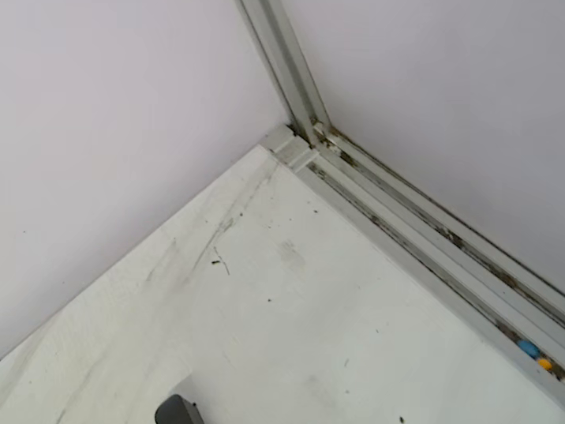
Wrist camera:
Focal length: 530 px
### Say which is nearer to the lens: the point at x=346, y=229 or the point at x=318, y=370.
The point at x=318, y=370

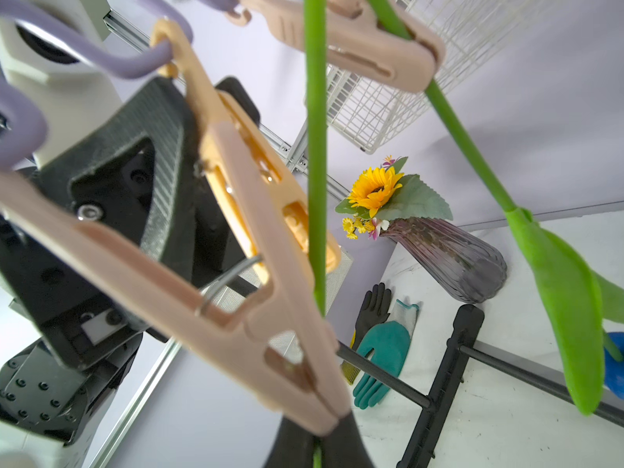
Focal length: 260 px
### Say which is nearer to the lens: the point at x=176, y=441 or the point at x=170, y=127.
The point at x=170, y=127

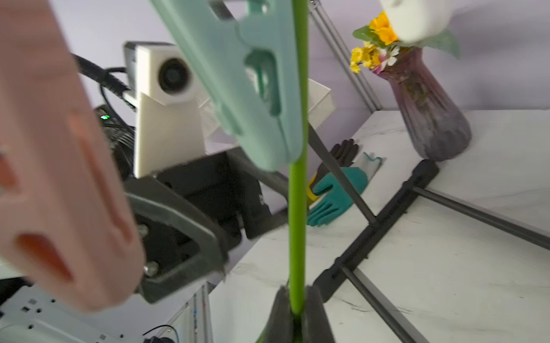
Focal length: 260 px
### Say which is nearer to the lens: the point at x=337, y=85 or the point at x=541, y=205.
The point at x=541, y=205

